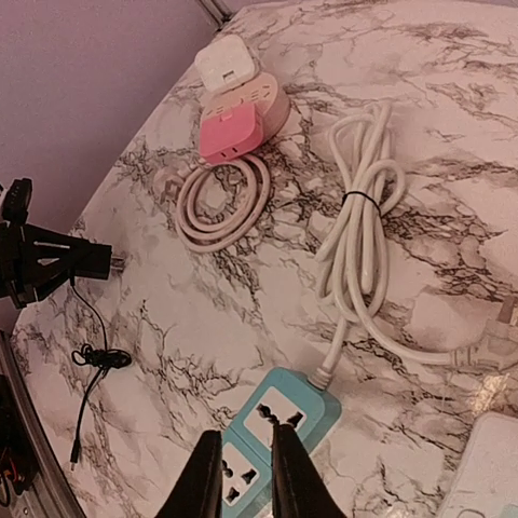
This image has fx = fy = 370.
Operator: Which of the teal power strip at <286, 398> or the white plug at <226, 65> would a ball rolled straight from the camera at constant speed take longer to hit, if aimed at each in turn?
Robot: The white plug.
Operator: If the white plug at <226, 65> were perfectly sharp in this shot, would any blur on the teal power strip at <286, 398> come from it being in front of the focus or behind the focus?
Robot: In front of the focus.
